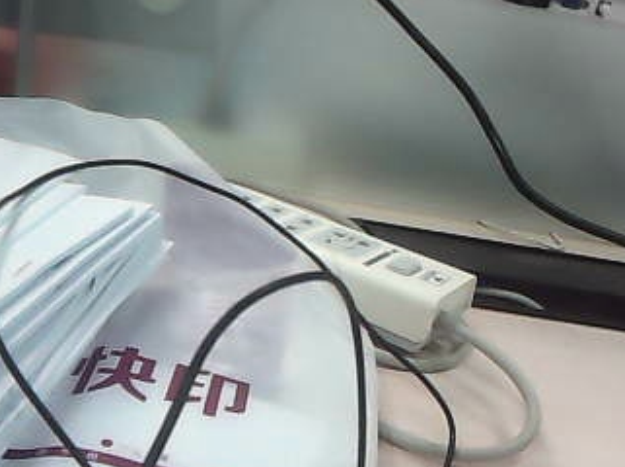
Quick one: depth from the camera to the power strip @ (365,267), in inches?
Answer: 18.7 inches
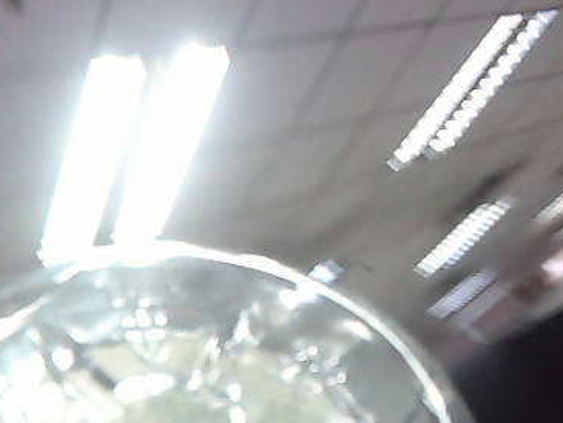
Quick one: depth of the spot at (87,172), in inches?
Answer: 90.0 inches
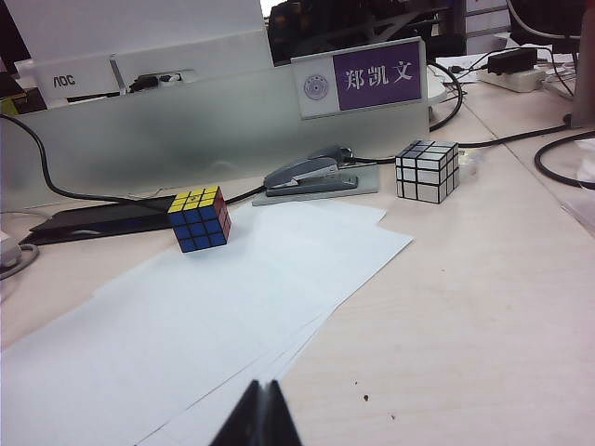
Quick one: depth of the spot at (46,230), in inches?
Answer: 24.9 inches
